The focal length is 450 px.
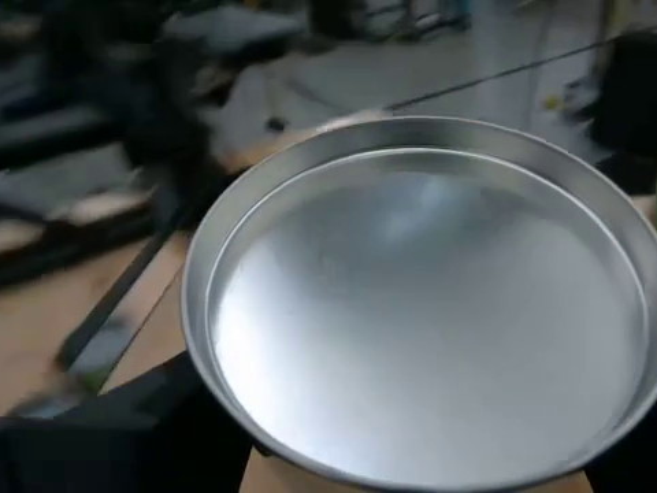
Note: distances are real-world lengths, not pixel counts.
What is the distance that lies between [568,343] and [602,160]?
102.89 inches

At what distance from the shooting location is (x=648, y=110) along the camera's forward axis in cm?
206.3

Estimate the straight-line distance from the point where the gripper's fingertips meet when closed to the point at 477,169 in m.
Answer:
0.045

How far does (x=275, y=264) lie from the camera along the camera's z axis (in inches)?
3.62

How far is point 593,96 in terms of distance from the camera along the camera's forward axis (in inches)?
105.51

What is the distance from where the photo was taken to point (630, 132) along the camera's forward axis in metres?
2.181

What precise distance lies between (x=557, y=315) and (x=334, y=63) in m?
4.528

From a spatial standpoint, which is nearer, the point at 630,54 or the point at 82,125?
the point at 82,125

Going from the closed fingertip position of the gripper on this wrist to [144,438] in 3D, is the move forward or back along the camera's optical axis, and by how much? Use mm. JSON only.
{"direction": "back", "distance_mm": 52}

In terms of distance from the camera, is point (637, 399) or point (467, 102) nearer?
point (637, 399)

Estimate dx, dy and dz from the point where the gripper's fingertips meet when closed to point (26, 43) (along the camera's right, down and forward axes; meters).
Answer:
(-0.215, -0.151, 0.197)

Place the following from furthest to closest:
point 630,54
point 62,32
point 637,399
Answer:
point 630,54 → point 62,32 → point 637,399

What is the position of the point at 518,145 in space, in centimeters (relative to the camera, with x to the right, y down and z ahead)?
(4.9, -2.6, 11.1)

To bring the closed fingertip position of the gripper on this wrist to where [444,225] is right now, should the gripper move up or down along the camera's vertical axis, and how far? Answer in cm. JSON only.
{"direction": "up", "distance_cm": 2.4}

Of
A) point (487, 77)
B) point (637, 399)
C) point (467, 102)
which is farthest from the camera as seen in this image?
point (487, 77)

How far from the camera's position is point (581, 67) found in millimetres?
3386

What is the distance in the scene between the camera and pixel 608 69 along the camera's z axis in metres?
2.149

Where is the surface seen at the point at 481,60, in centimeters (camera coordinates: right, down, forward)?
(135.1, -163.8, 380.4)

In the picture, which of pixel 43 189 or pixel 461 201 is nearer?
pixel 461 201

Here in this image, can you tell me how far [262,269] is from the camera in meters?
0.092

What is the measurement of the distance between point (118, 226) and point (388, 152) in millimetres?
584

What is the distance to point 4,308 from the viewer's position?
0.547m

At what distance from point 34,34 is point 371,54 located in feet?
14.668

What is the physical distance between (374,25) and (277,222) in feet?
17.109

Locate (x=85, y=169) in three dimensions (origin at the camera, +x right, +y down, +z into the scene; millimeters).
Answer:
(-447, -143, 859)

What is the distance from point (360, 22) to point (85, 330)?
203.14 inches

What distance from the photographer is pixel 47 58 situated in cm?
31.1
